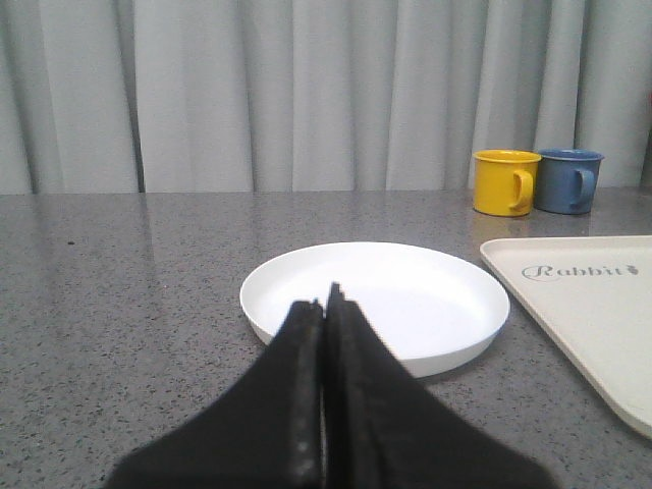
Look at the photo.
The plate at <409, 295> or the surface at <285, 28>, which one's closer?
the plate at <409, 295>
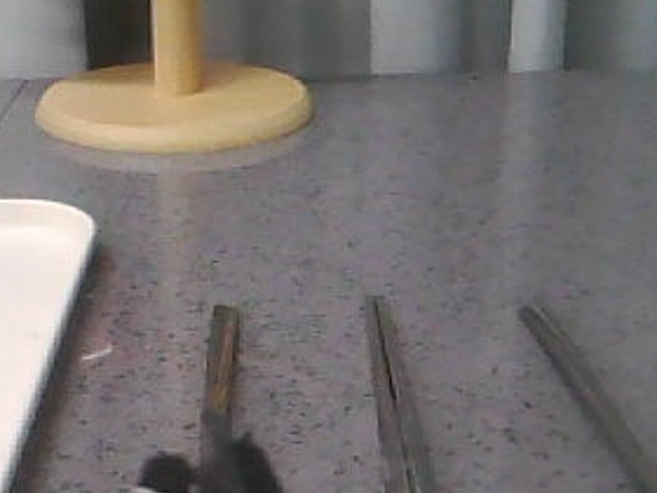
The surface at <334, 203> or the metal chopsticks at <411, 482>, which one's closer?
the metal chopsticks at <411, 482>
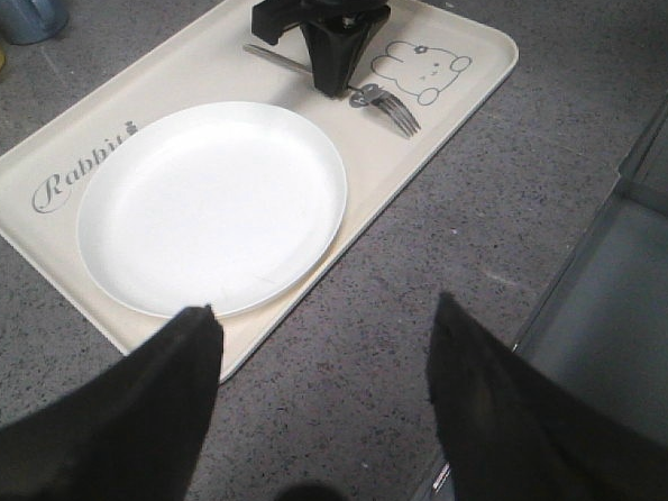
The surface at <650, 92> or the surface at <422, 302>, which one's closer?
the surface at <422, 302>
